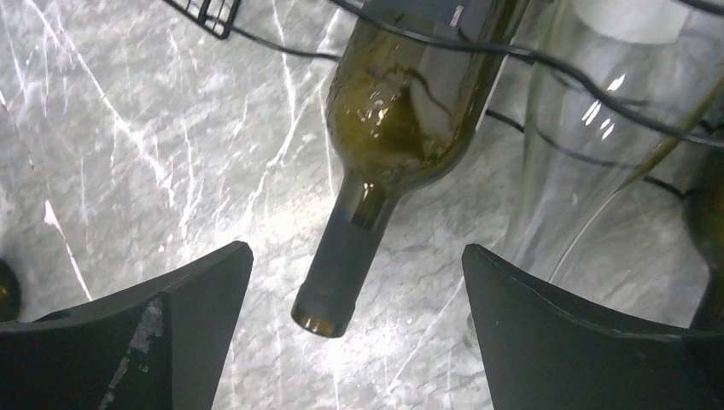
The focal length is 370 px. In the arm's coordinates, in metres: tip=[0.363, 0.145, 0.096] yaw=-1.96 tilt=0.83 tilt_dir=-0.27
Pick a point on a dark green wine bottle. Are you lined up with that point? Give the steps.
Dark green wine bottle: at (704, 198)
Going straight down, the gripper lands at: (365, 238)
Offset right in the image: about 0.173 m
Offset up in the image: about 0.019 m
Image right, in the arm's axes = (cos(yaw), sin(yaw)) = (cos(-1.96), sin(-1.96)) = (-0.379, -0.925)
Image up, in the arm's axes = (-sin(yaw), cos(yaw)) = (0.925, -0.379)
Move = offset right * image right + offset up * image up = 0.173 * (-0.379, -0.925) + 0.019 * (0.925, -0.379) = (-0.048, -0.167) m
Target = tip + move = (0.363, 0.145) + (-0.048, -0.167) = (0.315, -0.022) m
Length of the move = sqrt((-0.048)^2 + (-0.167)^2) = 0.174 m
Lined up (within 0.02 m)? 0.174 >= 0.02, so no
